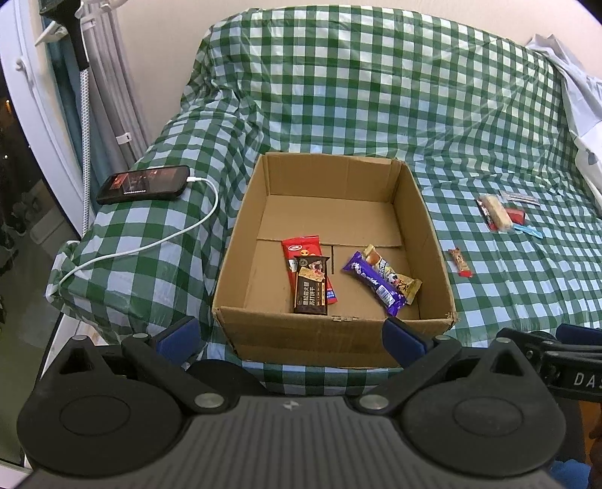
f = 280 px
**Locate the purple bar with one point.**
(x=374, y=284)

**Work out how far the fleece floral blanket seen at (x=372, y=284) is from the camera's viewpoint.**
Not in view.

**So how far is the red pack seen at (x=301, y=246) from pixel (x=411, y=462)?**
About 438 mm.

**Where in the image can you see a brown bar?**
(x=310, y=286)

